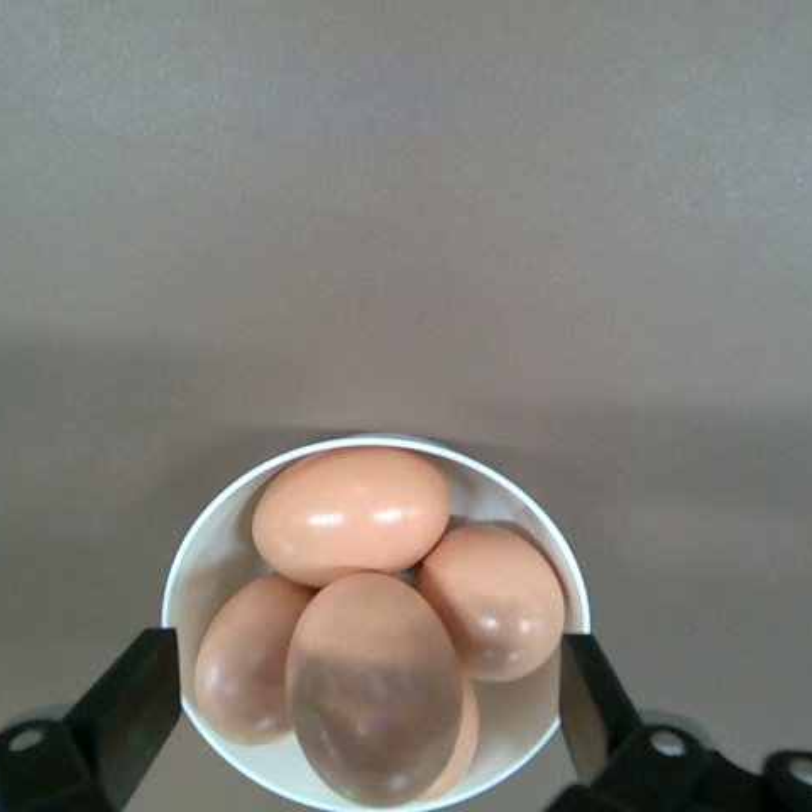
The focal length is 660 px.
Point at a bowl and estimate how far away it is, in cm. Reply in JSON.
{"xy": [217, 559], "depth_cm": 19.8}
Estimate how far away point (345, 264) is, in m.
0.203
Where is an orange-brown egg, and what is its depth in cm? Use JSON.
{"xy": [344, 511], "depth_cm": 18.6}
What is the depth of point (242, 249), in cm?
20.2
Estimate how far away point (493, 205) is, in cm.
19.9
